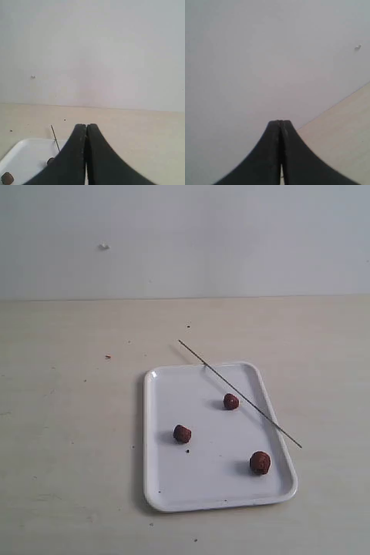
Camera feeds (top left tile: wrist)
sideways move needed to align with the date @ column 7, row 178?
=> Left: 6.1 in.
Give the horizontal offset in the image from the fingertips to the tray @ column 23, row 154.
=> Left: 5.8 in.
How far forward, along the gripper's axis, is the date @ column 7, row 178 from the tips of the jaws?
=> Approx. 7.7 in.
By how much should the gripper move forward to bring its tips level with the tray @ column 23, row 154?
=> Approx. 11.1 in.
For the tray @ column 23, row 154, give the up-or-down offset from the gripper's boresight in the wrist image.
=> Down: 9.8 in.
